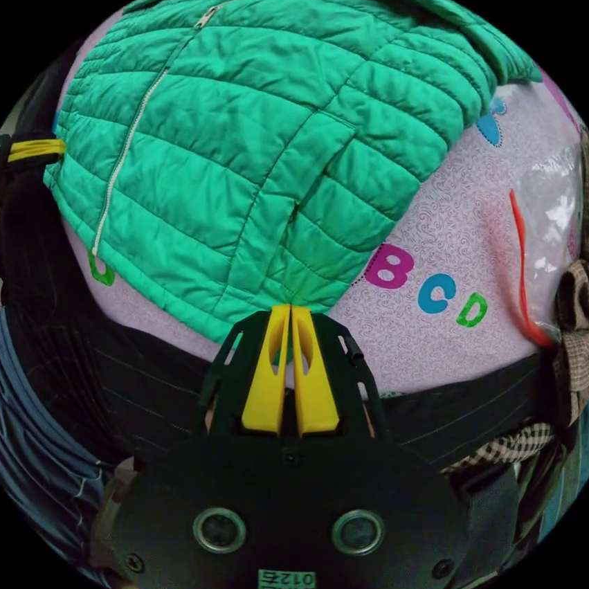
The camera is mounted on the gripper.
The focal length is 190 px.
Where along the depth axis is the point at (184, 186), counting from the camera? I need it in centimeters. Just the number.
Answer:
9.7
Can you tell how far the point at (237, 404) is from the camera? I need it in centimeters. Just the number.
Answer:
6.0
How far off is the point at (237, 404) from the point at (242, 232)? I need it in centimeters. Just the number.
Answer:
8.8
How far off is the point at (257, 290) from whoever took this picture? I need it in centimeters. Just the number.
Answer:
12.2
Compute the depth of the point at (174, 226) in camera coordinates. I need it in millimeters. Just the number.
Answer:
108
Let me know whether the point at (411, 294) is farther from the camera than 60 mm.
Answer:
Yes.
